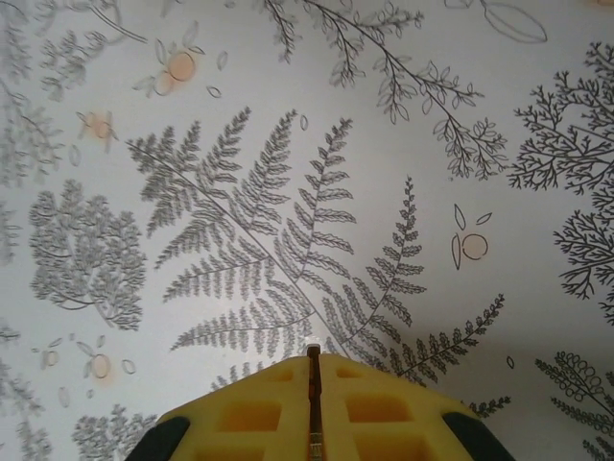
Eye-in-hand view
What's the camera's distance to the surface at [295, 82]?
Close to 13.1 centimetres.
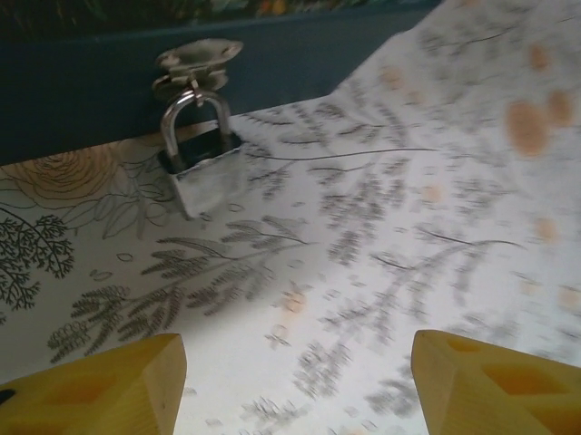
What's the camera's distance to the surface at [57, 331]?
Close to 12.5 centimetres.
